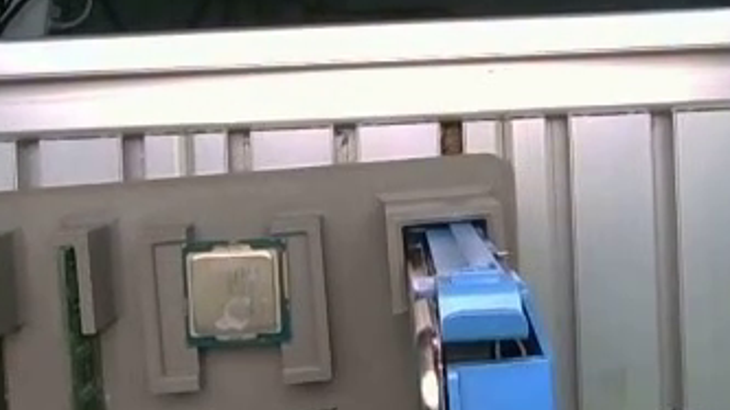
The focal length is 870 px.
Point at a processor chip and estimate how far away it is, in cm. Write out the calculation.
Position in the image: (235, 281)
Endpoints: (232, 244), (238, 342)
Size in pixels = sqrt((238 - 232)^2 + (342 - 244)^2) = 98 px
Actual size ≈ 3.5 cm
Depth = focal length * actual size / size in pixels = 870 * 3.5 / 98 = 31.1 cm
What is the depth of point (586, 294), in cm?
32.6
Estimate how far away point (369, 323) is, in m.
0.317
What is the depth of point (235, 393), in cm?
31.7
